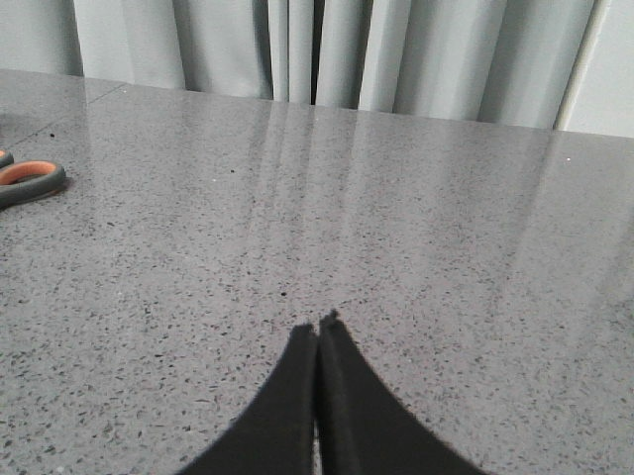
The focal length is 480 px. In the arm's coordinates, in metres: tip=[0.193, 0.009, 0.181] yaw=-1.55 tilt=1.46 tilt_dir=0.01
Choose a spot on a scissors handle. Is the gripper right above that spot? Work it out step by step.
Scissors handle: at (30, 182)
Going straight down, the gripper lands: below the picture
Gap right in the picture ≈ -0.187 m
Gap up in the picture ≈ 0.216 m
Picture right, in the arm's axes = (cos(yaw), sin(yaw)) = (cos(-1.55), sin(-1.55)) = (0.021, -1.000)
Picture up, in the arm's axes = (-sin(yaw), cos(yaw)) = (1.000, 0.021)
Move = gap right × picture right + gap up × picture up = -0.187 × (0.021, -1.000) + 0.216 × (1.000, 0.021) = (0.212, 0.192) m
New position = tip + move = (0.193, 0.009) + (0.212, 0.192) = (0.405, 0.201) m
Length of the move = √(0.212² + 0.192²) = 0.286 m
Lined up (within 0.02 m)? 0.286 ≥ 0.02, so no
